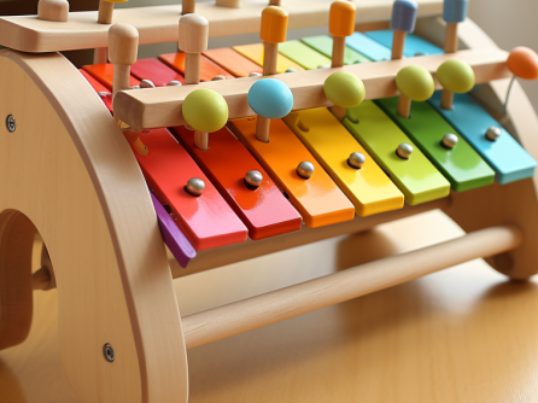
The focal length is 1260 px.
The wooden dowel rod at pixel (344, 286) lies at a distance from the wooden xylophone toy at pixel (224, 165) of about 0.09 metres.
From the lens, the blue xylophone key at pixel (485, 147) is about 0.65 metres away.
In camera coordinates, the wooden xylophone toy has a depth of 0.57 metres.
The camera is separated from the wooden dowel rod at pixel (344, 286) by 0.61 metres.
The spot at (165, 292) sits 0.52 metres from the camera.
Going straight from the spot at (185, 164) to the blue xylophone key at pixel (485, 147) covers 0.17 metres.
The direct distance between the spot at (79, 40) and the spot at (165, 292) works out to 0.12 metres.
